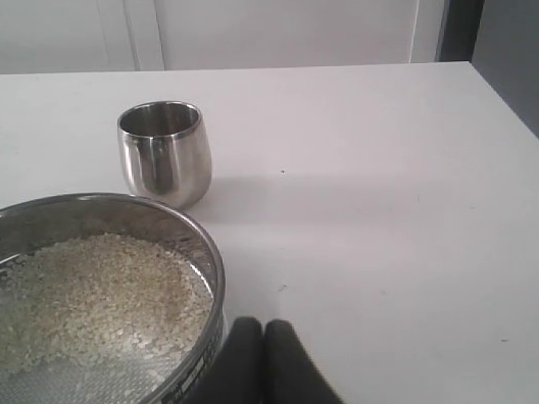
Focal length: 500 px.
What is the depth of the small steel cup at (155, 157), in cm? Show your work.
Physical span ≈ 7.1 cm
Endpoints: (123, 162), (210, 149)
Span in pixels = √((210 - 123)² + (162 - 149)²) = 88 px
Distance from the camera = focal length · physical span / span in pixels = 500 · 7.1 / 88 = 40.3 cm
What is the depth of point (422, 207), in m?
0.429
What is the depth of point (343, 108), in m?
0.592
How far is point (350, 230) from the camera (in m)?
0.409
